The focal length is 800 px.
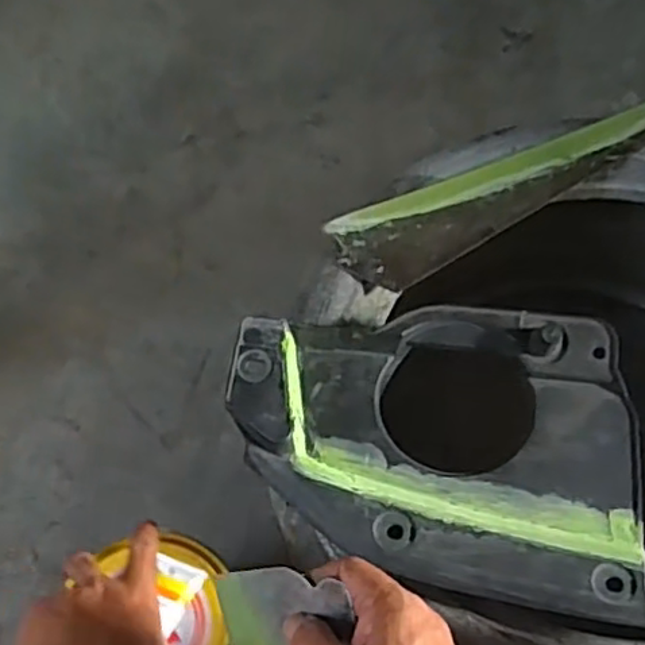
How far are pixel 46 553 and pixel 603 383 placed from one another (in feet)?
1.836

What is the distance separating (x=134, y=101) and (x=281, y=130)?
19.5 centimetres

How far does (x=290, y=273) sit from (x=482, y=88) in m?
0.382

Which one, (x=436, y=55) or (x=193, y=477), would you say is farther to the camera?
(x=436, y=55)

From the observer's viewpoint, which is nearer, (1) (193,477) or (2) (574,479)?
(2) (574,479)

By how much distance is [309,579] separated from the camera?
0.430 metres

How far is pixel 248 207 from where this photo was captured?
39.11 inches

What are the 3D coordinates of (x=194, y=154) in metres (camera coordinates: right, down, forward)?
(-0.158, -0.201, 1.046)

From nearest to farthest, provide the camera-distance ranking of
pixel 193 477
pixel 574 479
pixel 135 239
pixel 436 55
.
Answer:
pixel 574 479
pixel 193 477
pixel 135 239
pixel 436 55

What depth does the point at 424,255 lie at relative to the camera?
0.698m

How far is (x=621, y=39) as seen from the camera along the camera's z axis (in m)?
1.151

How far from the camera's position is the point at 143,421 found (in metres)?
0.860

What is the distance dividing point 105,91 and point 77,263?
27.5 cm

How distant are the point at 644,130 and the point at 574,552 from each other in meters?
0.405

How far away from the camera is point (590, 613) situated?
0.524 metres

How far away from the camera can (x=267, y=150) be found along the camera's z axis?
1053 millimetres

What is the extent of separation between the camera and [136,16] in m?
1.186

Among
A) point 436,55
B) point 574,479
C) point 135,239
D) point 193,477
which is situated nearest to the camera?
point 574,479

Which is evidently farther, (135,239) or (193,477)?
(135,239)

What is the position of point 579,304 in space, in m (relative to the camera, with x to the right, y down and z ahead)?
(0.279, -0.016, 0.880)

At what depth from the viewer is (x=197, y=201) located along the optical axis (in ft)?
3.284

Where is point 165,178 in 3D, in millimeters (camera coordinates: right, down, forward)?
(-191, -168, 1024)
